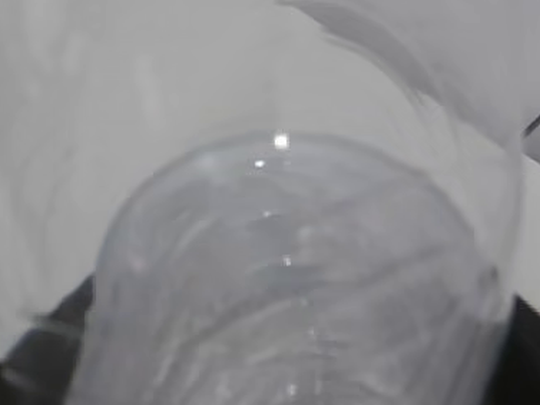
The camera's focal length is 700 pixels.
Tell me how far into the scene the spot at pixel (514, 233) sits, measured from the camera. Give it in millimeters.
337 millimeters

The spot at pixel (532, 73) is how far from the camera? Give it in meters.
0.342 meters

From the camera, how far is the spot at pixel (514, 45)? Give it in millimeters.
334 millimeters

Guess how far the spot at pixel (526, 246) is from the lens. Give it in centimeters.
34.0 centimeters

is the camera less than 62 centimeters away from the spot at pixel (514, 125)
yes

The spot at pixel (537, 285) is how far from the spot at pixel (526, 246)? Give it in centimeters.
1.9 centimeters

